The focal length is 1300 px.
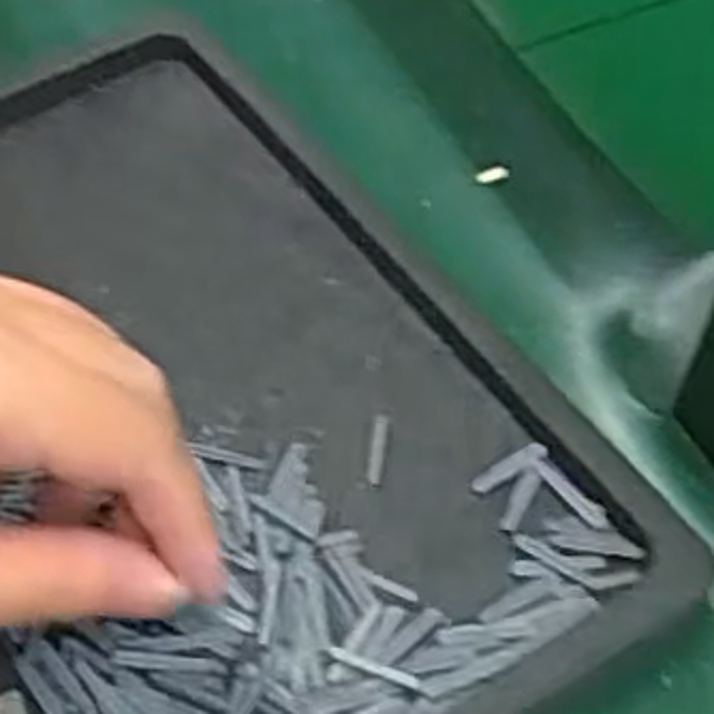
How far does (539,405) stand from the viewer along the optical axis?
32.5 cm

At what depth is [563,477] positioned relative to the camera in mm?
321

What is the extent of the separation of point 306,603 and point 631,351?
0.115m

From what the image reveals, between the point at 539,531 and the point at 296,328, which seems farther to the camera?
the point at 296,328

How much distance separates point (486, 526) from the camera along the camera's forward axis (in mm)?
313

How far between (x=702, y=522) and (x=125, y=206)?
0.610 ft

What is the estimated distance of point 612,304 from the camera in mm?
363

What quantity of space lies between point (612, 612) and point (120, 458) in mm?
119

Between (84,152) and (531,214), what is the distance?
13.8 centimetres

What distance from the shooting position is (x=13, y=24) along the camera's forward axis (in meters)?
0.464

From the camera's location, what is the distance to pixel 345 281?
1.189 feet

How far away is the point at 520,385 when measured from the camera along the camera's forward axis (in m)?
0.328

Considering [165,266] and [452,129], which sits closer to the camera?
[165,266]

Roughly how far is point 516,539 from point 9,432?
131mm

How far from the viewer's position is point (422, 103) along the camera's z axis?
1.358 ft

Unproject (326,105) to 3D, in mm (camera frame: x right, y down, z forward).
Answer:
(-10, -82, 423)

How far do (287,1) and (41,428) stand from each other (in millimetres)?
262

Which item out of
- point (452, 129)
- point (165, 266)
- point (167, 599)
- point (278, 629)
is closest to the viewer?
point (167, 599)

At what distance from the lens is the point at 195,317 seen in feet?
1.165

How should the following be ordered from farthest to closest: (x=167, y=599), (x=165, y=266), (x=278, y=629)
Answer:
(x=165, y=266), (x=278, y=629), (x=167, y=599)

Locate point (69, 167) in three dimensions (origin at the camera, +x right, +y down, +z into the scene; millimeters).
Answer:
(-88, -58, 393)

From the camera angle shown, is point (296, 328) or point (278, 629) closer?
point (278, 629)

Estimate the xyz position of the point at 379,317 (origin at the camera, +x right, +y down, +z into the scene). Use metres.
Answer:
(0.006, -0.011, 0.355)
